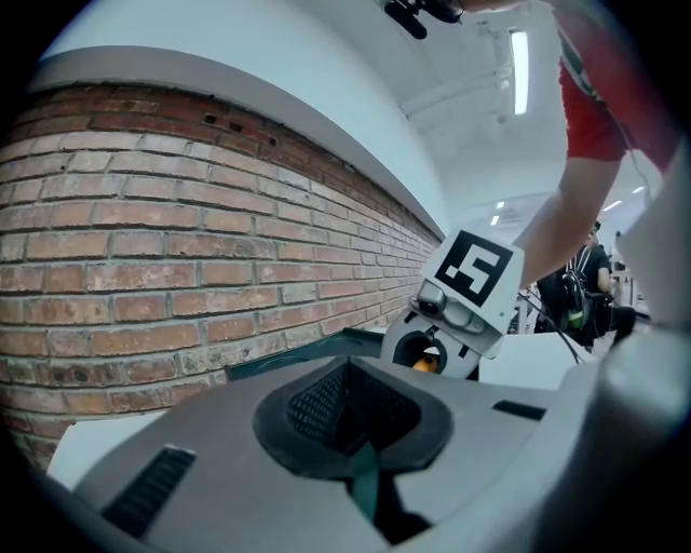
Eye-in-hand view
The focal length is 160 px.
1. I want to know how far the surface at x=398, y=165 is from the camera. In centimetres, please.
79.9 centimetres
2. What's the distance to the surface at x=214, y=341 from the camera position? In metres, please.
0.273 metres
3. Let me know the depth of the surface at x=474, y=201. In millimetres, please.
2375 millimetres
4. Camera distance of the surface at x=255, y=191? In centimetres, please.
36.1 centimetres
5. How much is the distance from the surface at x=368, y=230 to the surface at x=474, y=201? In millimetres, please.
2994 millimetres
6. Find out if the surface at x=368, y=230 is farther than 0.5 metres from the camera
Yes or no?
yes
